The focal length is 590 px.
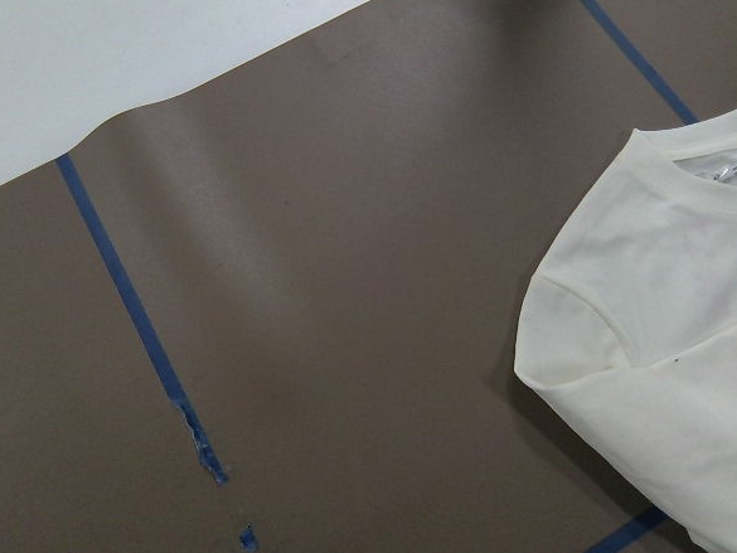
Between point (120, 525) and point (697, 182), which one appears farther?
point (697, 182)

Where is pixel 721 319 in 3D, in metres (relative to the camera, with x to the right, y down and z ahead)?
(0.223, 0.027, 0.370)

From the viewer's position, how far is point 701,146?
1.331 feet

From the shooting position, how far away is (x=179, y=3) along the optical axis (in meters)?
0.585

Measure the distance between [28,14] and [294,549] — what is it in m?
0.573

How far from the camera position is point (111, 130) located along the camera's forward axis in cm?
42.0

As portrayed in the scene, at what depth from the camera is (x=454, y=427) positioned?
0.357 metres

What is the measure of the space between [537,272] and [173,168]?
0.260m

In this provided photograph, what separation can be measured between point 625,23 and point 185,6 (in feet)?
1.345

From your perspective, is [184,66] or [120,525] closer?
[120,525]

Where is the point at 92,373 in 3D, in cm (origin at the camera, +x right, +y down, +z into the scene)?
(-17.5, 6.1, 37.2)

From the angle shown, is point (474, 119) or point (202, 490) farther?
point (474, 119)

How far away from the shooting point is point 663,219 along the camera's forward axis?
0.390 meters

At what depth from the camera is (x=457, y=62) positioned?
17.05 inches

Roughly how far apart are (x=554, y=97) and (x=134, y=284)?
1.055 ft

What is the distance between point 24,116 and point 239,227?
303 millimetres

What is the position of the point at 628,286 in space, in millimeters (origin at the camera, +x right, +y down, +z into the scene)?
(167, 6, 377)

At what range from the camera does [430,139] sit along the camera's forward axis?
1.362 ft

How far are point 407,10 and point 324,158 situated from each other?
13.9cm

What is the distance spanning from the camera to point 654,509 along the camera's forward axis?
341mm

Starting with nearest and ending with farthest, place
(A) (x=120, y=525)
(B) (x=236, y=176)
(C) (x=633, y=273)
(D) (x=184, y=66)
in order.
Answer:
(A) (x=120, y=525) → (C) (x=633, y=273) → (B) (x=236, y=176) → (D) (x=184, y=66)

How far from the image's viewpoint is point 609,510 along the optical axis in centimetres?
34.1

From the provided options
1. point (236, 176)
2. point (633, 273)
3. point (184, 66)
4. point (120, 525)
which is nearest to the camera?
point (120, 525)
